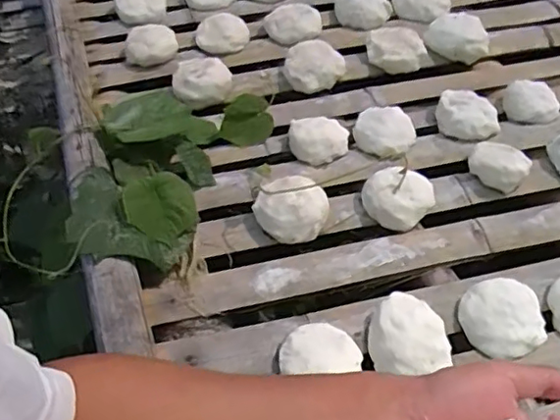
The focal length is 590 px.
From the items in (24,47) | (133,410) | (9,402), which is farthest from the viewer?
(24,47)

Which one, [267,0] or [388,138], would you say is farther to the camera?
[267,0]

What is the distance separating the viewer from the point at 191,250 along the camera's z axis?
2.230ft

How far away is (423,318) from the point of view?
588 millimetres

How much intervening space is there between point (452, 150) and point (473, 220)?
0.360 ft

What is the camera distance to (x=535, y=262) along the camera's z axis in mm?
670

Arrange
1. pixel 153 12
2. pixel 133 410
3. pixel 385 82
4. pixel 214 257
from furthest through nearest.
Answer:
pixel 153 12 → pixel 385 82 → pixel 214 257 → pixel 133 410

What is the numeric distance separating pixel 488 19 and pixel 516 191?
380 mm

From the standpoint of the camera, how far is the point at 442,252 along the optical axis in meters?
0.678

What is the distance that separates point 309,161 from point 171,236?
208mm

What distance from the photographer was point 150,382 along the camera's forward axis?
1.251 ft

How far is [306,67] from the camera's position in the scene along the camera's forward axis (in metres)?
0.845

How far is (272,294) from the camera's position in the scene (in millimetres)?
653

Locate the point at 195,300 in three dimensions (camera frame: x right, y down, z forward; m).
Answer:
(-0.092, 0.099, 0.649)

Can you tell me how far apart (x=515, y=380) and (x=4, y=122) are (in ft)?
6.791

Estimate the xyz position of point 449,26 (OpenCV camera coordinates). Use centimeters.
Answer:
(25.7, -27.9, 89.0)

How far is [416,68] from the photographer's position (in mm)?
878

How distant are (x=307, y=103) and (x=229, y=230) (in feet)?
0.811

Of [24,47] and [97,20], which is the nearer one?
[97,20]

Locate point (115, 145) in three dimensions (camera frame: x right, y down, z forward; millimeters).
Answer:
(-207, -81, 752)

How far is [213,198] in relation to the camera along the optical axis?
73.8 centimetres

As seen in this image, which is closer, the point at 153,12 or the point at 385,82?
the point at 385,82

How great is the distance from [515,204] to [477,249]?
0.298 feet
